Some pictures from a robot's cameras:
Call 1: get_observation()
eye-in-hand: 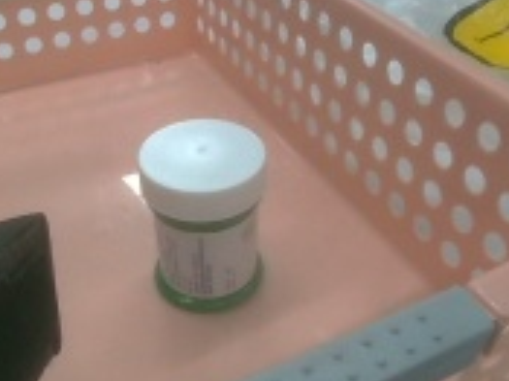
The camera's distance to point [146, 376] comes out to 8 in.
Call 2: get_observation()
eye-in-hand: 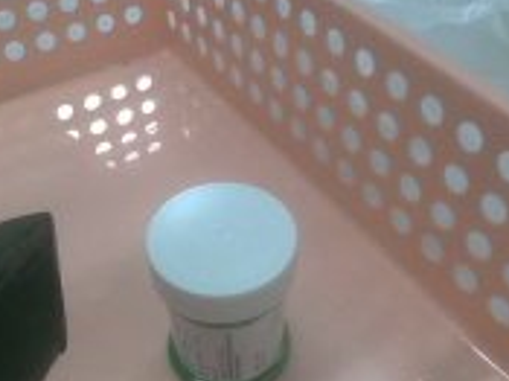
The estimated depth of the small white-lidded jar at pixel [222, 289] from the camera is 6 in.
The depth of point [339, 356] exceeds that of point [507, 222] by 1 in.
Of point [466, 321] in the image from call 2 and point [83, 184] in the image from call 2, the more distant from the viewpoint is point [83, 184] in the image from call 2.
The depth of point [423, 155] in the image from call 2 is 8 in.
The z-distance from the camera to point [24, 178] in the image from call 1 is 11 in.
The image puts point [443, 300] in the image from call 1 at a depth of 5 in.
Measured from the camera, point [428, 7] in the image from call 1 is 15 in away.
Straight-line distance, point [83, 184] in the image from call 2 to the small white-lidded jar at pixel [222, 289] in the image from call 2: 5 in.
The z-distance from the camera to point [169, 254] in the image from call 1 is 8 in.
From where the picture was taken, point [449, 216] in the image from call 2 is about 8 in away.
